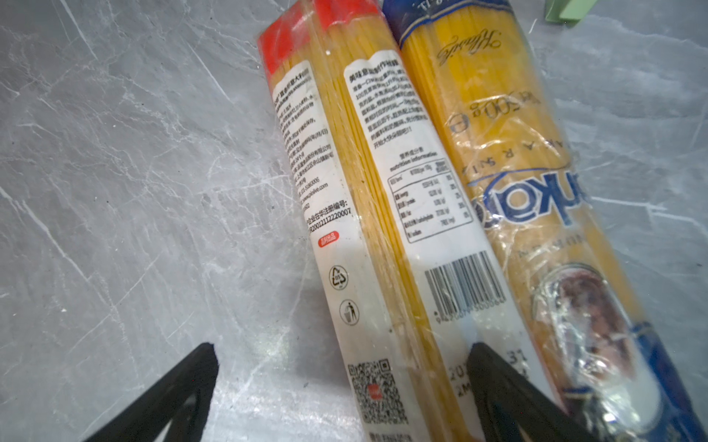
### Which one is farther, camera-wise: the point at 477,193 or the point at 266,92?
I think the point at 266,92.

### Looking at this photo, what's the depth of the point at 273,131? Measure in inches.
Estimated at 6.7 inches.

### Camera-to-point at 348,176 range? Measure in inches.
The depth is 4.8 inches.

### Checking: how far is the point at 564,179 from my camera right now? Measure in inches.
Depth: 4.4 inches.

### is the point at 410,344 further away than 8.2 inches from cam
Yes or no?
No.

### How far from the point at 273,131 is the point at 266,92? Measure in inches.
I'd say 1.2 inches.

